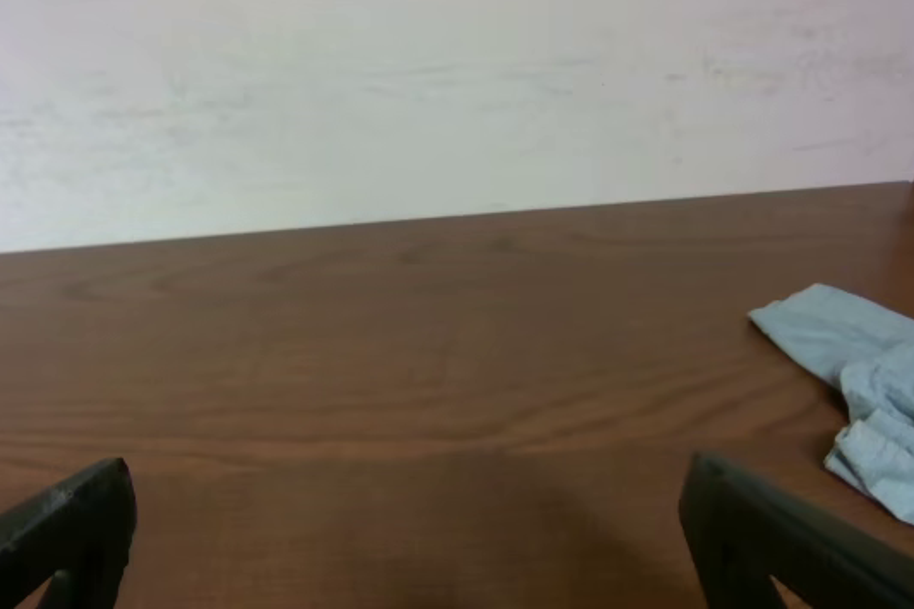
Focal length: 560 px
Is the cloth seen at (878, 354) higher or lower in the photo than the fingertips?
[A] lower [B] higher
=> B
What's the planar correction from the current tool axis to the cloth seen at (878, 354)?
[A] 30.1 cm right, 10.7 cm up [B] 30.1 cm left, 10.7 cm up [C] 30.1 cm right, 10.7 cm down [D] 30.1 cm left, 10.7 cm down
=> C
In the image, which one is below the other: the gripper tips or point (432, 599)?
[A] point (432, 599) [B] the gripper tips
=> A
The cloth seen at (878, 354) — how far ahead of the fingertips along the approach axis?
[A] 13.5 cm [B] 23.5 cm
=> B
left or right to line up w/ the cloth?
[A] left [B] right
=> B
